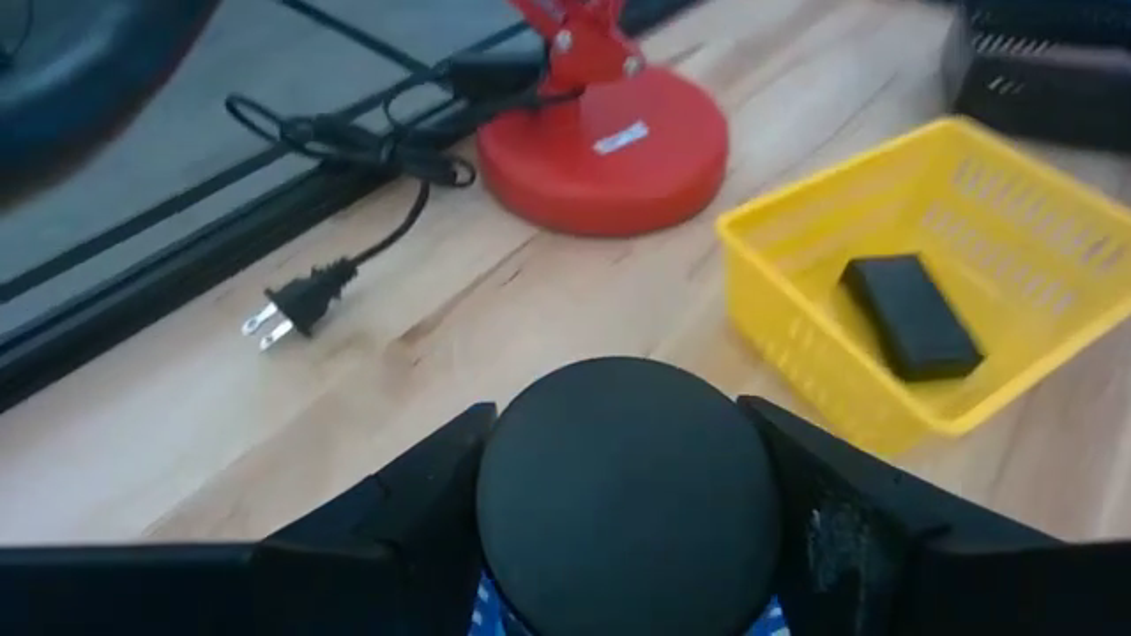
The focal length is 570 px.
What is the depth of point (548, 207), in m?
0.30
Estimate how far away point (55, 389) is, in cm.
25.2
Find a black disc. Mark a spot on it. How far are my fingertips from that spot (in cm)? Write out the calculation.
Where the fingertips would meet: at (622, 423), depth ~ 11.0 cm
Black disc: at (630, 530), depth ~ 7.7 cm
Ahead = object depth - fingertip depth = 7.7 - 11.0 = -3.3 cm
Right of the fingertips ~ -0.2 cm
Down from the fingertips ~ 0.9 cm
Distance = sqrt(ahead**2 + right**2 + down**2) = sqrt((-3.3)**2 + (-0.2)**2 + 0.9**2) = 3.4 cm
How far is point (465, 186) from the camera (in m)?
0.33
